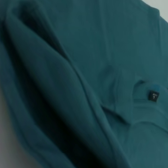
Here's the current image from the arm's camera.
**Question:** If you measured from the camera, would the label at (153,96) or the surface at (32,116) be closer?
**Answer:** The surface at (32,116)

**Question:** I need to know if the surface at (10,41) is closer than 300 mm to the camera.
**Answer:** Yep

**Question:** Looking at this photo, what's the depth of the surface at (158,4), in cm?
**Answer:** Roughly 62.3 cm

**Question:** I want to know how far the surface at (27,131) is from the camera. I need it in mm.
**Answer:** Roughly 233 mm

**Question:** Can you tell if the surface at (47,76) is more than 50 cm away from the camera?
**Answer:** Nope

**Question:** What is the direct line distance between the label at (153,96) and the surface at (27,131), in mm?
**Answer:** Roughly 255 mm

